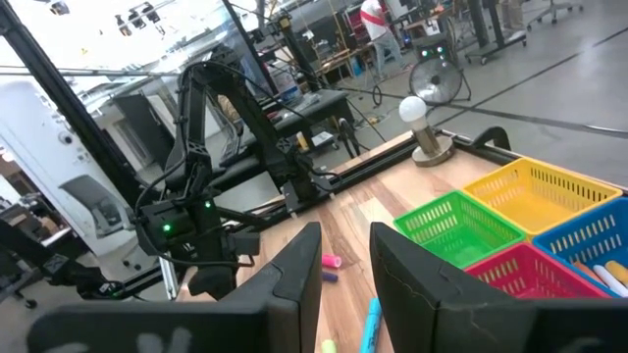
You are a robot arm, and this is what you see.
Should the TCP slide left or right to align with the blue basket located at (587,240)?
right
how far in front of the tool tip is the blue basket, along the approach
Roughly is fine.
21 cm
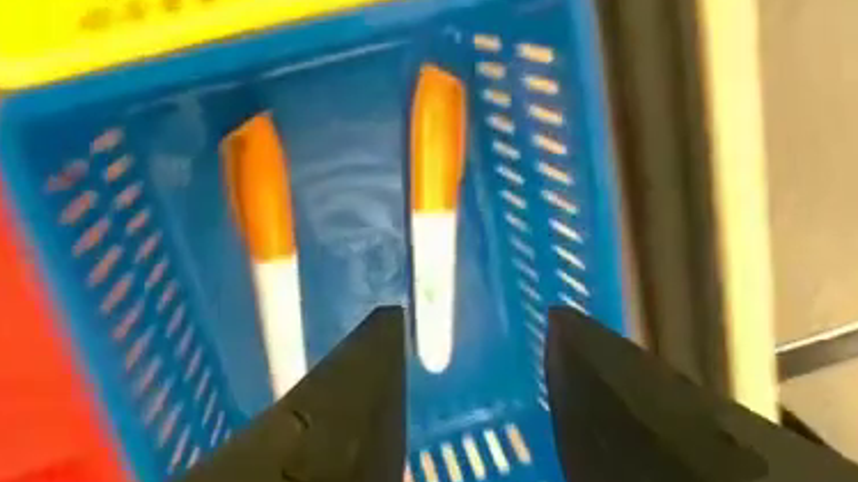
Should the TCP slide left or right to align with the blue basket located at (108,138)?
left
how far in front of the tool tip is the blue basket, along the approach
Roughly is fine.
7 cm
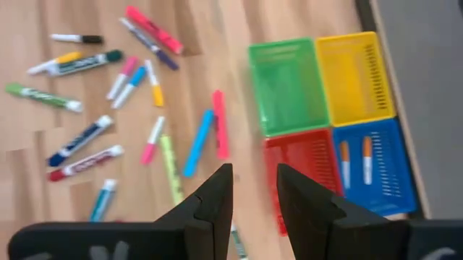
Should the TCP slide left or right to align with the blue basket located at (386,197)?
right
how far in front of the tool tip is the blue basket, along the approach
Roughly is fine.
25 cm
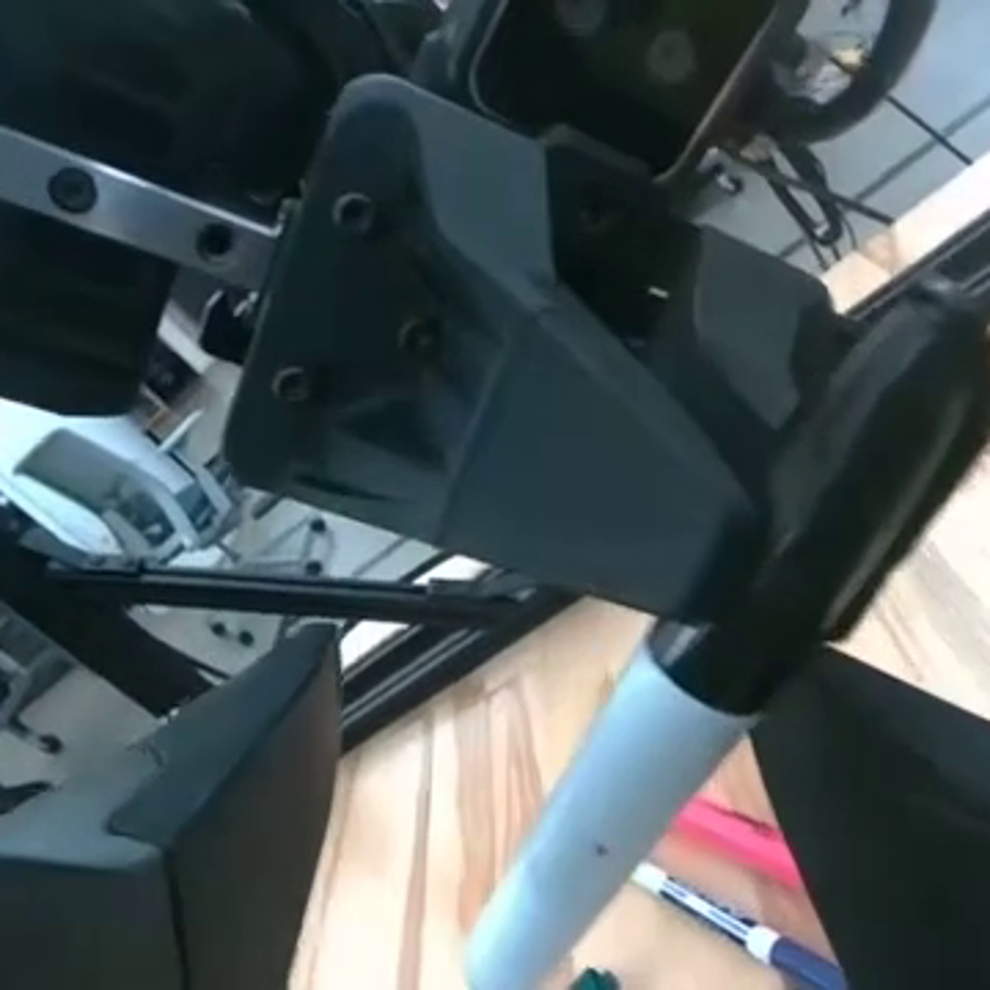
Should the TCP slide left or right to align with the marker located at (768,947)?
right
how far in front of the tool tip is the marker located at (768,947), along the approach
Roughly is fine.
14 cm
